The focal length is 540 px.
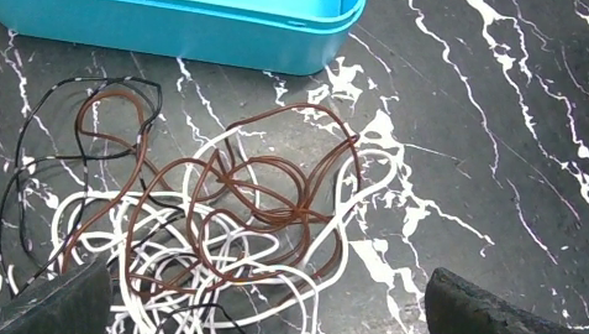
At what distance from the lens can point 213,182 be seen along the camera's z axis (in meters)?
0.275

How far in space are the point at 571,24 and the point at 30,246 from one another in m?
0.328

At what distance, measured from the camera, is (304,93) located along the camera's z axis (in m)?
0.293

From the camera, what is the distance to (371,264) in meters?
0.280

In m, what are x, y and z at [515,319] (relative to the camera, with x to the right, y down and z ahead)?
(0.041, 0.029, 0.099)

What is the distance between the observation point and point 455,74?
311 mm

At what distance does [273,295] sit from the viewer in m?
0.269

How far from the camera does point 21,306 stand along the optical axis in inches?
3.98

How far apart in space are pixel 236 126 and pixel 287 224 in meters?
0.058

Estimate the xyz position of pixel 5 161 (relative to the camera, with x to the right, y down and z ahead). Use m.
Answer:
(-0.143, -0.003, 0.258)

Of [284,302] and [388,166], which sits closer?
[284,302]

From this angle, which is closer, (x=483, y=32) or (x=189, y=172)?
(x=189, y=172)

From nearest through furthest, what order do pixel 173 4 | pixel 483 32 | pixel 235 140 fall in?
1. pixel 173 4
2. pixel 235 140
3. pixel 483 32

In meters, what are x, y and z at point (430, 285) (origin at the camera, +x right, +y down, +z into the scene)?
(0.037, 0.032, 0.144)

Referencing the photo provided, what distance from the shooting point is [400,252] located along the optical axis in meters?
0.284

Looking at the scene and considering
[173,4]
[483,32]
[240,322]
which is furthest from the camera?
[483,32]

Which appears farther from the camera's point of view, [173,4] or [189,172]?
[189,172]

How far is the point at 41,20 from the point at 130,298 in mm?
139

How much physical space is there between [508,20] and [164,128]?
0.683 ft

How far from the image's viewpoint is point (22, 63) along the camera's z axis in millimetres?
269

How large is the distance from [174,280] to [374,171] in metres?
0.121

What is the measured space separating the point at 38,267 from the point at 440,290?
19.9 centimetres

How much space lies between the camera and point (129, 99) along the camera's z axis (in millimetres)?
275
